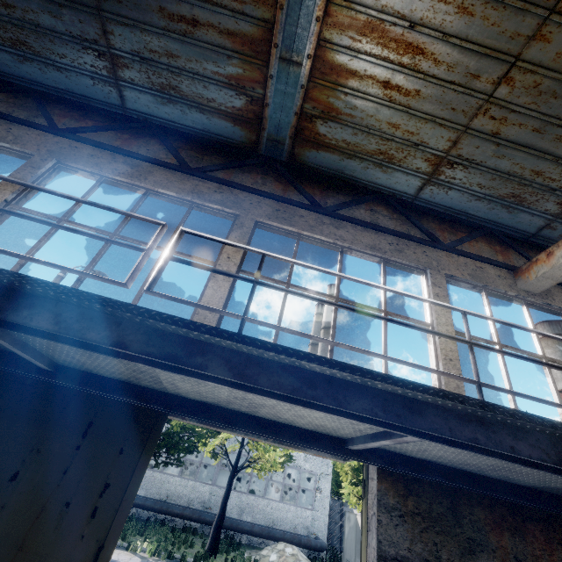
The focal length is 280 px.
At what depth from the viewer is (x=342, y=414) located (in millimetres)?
1812

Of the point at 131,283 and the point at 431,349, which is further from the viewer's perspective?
the point at 431,349

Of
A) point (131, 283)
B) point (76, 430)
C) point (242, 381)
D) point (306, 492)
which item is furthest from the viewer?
point (306, 492)

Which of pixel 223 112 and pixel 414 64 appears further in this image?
pixel 223 112

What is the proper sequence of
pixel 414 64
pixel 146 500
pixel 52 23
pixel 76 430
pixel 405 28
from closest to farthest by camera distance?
pixel 76 430 < pixel 405 28 < pixel 414 64 < pixel 52 23 < pixel 146 500

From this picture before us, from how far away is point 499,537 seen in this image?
349 centimetres

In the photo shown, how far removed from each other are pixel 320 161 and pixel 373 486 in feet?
20.7

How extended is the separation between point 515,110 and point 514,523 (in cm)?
650

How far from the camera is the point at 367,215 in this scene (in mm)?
6434

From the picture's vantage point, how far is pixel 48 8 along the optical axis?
5.26 meters

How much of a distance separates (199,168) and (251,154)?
1.37 meters

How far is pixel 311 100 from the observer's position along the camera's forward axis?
570 cm

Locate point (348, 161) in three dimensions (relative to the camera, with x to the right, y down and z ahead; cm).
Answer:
(156, -278, 652)

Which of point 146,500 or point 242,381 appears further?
point 146,500

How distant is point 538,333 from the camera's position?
7.05 ft

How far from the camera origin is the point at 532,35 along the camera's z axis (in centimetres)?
431

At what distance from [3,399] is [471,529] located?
19.8ft

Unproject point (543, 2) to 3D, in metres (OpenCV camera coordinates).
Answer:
(3.77, -3.99, 4.02)

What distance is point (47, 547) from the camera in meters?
2.93

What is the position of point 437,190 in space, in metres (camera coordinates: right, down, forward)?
(3.68, -2.13, 6.60)

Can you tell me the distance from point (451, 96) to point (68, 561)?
8.51 meters

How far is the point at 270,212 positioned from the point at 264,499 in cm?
2396

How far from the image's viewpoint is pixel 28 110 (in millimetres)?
6156
